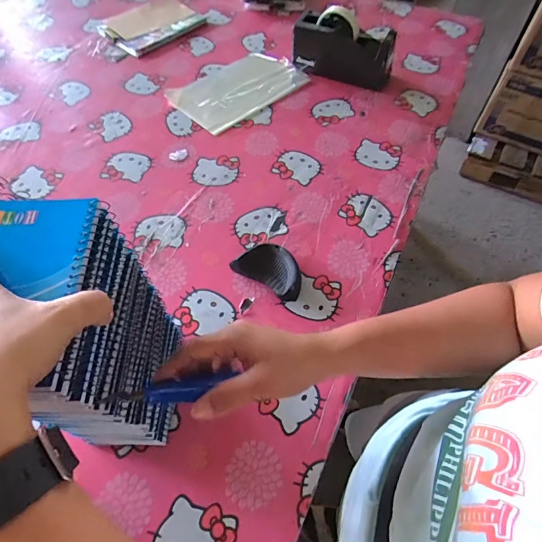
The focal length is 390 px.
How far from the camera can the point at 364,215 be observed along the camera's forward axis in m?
0.637

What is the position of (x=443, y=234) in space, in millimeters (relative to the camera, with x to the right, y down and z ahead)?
(714, -152, 1623)

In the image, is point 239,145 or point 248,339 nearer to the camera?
point 248,339

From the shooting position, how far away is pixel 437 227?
5.391ft

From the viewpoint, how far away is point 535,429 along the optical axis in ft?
0.705

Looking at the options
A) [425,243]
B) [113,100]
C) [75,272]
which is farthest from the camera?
[425,243]

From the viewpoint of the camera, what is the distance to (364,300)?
0.552m

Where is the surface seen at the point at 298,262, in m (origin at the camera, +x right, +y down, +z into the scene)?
(0.041, -0.013, 0.586)

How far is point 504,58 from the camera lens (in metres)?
1.553

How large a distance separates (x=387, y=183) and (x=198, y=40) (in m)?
0.594

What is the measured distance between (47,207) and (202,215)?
36.6cm

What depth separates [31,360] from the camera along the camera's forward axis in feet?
0.619

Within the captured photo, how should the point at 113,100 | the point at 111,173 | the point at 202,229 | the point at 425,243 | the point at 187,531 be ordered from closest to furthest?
1. the point at 187,531
2. the point at 202,229
3. the point at 111,173
4. the point at 113,100
5. the point at 425,243

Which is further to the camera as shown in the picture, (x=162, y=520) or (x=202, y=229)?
(x=202, y=229)

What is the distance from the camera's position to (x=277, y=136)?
731mm

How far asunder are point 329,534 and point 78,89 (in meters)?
1.241

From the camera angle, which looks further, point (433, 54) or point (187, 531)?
point (433, 54)

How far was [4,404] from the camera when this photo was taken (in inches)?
6.58

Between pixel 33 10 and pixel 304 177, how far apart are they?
0.893m

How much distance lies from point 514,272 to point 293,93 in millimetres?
1328

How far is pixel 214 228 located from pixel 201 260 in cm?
6.4

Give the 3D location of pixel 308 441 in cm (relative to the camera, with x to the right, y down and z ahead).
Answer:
(4.4, 20.1, 46.0)

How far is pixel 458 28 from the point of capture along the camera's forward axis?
931 mm
